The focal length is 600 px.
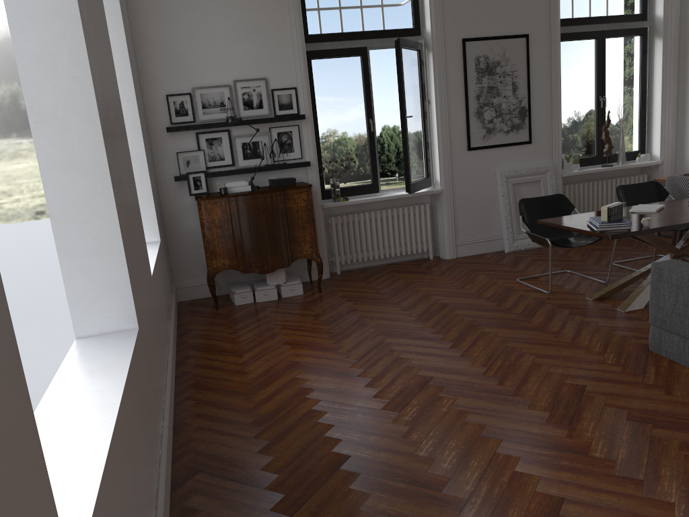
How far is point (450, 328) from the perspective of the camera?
5135 mm

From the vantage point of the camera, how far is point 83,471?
1687 millimetres

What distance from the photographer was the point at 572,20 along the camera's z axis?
7.74 metres

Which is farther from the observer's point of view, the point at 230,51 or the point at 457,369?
the point at 230,51

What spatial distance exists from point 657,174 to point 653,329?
4946 mm

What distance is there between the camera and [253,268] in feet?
20.8

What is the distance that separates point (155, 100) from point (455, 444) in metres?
4.96

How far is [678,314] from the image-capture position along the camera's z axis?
3956mm

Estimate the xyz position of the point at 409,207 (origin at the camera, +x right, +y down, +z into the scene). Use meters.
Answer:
(0.82, -0.81, 7.58)

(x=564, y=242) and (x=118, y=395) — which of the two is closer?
(x=118, y=395)

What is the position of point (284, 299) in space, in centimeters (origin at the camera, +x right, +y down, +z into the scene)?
(-65, 31, 654)

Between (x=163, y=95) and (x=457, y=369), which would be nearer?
(x=457, y=369)

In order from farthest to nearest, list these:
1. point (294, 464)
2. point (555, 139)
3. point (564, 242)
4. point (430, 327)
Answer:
point (555, 139)
point (564, 242)
point (430, 327)
point (294, 464)

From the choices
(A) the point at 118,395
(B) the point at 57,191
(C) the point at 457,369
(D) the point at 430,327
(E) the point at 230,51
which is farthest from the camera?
(E) the point at 230,51

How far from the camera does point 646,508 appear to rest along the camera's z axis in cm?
262

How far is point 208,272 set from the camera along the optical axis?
630cm

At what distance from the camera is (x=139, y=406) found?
2.59 m

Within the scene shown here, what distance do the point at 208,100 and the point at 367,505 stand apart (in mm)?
5005

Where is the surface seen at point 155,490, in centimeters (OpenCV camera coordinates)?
(-85, 98, 268)

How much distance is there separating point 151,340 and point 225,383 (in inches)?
42.7

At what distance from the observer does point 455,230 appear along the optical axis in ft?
25.0

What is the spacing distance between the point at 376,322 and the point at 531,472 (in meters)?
2.66

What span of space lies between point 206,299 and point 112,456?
16.9ft
